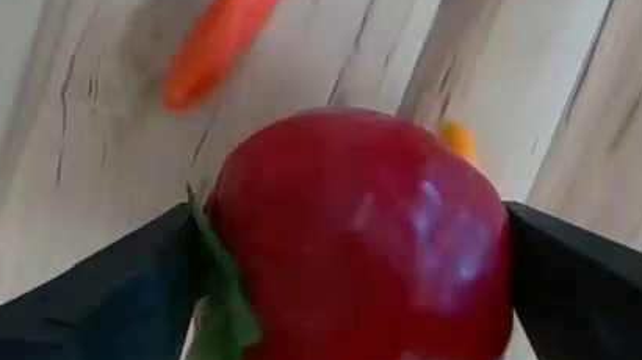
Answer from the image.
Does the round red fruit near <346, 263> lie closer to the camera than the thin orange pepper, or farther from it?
closer

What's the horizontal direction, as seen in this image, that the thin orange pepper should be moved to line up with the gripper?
right

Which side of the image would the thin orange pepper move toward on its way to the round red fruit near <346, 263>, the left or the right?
right

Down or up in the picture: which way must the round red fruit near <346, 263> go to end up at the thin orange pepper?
up

